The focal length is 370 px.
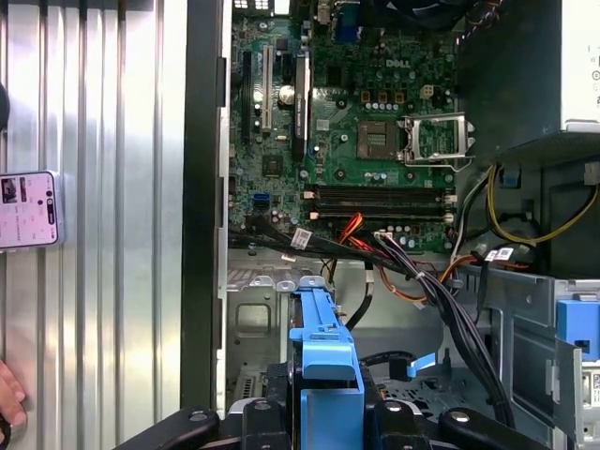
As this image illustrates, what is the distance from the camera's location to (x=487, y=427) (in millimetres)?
100

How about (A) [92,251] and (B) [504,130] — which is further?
(A) [92,251]

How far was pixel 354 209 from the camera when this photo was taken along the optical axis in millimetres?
384

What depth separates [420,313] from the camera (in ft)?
1.359

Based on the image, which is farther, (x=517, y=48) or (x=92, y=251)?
(x=92, y=251)

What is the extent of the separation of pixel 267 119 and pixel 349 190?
110mm

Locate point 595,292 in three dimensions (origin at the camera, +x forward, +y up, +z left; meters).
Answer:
(0.254, -0.044, -0.206)

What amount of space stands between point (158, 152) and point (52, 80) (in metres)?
0.133

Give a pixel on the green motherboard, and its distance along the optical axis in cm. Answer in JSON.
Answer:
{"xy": [366, 123], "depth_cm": 39.4}

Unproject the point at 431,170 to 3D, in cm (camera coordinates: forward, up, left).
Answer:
(39.9, 6.3, -14.4)

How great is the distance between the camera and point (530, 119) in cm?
29.4

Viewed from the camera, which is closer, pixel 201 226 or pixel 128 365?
pixel 201 226

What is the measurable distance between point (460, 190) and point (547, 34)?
169 millimetres

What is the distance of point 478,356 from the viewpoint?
289 millimetres

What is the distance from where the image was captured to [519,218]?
1.363 feet

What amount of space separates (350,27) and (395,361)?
0.322m

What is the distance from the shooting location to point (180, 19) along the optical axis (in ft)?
1.297

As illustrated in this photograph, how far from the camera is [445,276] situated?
37.8 centimetres
